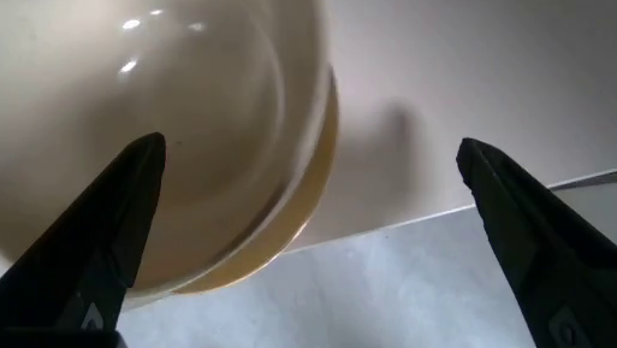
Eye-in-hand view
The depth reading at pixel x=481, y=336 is five hundred twenty-five millimetres.
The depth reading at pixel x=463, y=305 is five hundred thirty-three millimetres.
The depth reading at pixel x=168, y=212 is one hundred seventy-two millimetres.
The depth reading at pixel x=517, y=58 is one hundred fifty-five millimetres.
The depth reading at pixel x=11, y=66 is one hundred forty-six millimetres.
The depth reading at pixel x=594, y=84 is one hundred forty-eight millimetres.
